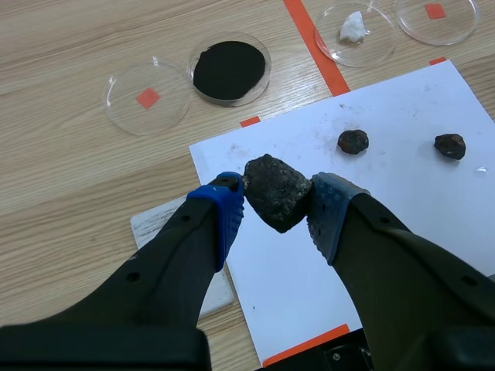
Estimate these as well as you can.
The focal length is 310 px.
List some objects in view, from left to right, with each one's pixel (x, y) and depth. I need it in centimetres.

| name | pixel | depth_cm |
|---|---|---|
| clear petri dish | [151, 97] | 32.4 |
| black powder | [226, 70] | 32.9 |
| white paper sheet | [288, 294] | 25.8 |
| white rock | [353, 29] | 33.1 |
| clear petri dish | [379, 42] | 33.9 |
| clear petri dish | [462, 18] | 34.8 |

